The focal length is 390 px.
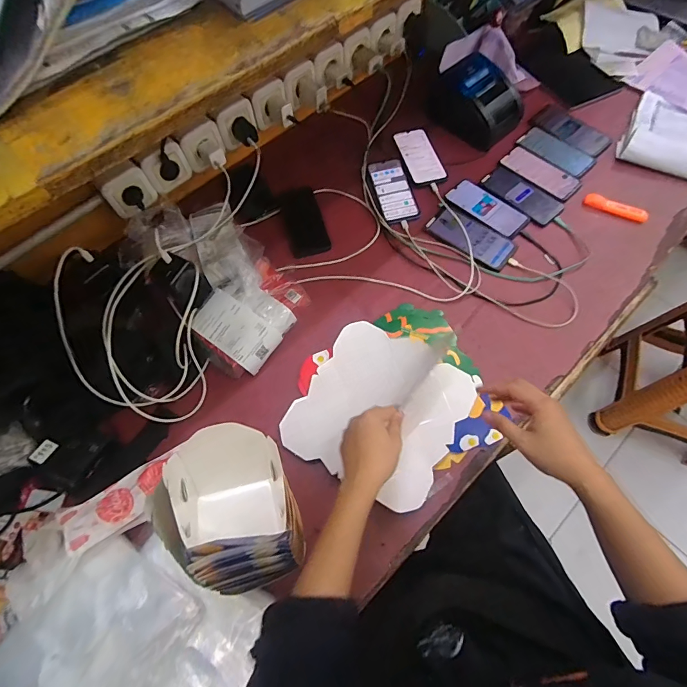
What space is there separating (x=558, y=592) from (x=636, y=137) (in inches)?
37.38

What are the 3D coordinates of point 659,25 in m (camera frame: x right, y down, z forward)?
(0.846, -0.853, 1.053)

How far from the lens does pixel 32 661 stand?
48.0cm

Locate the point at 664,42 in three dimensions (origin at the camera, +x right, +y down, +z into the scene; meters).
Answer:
(0.844, -0.791, 1.033)

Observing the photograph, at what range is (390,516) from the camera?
569 millimetres

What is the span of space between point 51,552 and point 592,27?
158.3 cm

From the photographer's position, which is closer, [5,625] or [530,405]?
[530,405]

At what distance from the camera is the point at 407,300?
72.3cm

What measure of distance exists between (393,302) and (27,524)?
672 millimetres

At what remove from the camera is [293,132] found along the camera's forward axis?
0.829 metres

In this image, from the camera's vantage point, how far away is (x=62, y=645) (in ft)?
1.597

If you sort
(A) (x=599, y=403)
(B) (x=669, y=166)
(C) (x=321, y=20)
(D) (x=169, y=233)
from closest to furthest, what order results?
(C) (x=321, y=20) < (D) (x=169, y=233) < (B) (x=669, y=166) < (A) (x=599, y=403)

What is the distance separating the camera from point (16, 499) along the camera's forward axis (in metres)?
0.586

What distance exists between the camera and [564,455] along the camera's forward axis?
1.276ft

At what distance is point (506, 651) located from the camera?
372 millimetres

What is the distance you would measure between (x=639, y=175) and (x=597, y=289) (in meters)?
0.339

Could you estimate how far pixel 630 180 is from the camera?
0.845 meters

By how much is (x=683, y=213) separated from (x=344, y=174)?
0.710 m

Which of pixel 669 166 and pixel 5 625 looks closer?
pixel 5 625

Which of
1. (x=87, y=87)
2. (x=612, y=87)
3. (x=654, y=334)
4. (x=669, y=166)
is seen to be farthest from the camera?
(x=654, y=334)

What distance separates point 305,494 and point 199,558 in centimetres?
23.6

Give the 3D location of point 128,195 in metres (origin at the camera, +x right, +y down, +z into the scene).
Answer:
(-0.387, -0.266, 0.707)

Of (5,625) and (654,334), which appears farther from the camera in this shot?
(654,334)
